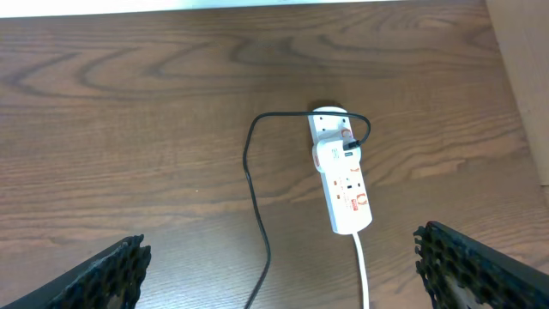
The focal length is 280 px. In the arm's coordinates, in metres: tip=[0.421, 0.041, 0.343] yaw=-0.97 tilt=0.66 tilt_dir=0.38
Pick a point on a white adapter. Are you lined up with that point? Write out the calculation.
White adapter: at (336, 161)
Going straight down, the gripper lands at: (234, 222)
Offset right in the picture: about 0.146 m
Offset up in the picture: about 0.091 m
Picture right, in the arm's axes = (cos(yaw), sin(yaw)) = (cos(-0.97), sin(-0.97)) = (0.565, -0.825)
Picture up, in the arm's axes = (-sin(yaw), cos(yaw)) = (0.825, 0.565)
Move = offset right * picture right + offset up * picture up = 0.146 * (0.565, -0.825) + 0.091 * (0.825, 0.565) = (0.158, -0.069) m
New position = tip + move = (0.421, 0.041) + (0.158, -0.069) = (0.579, -0.028) m
Distance to move = sqrt(0.158^2 + (-0.069)^2) = 0.172 m
Lined up (within 0.02 m)? 0.172 >= 0.02, so no
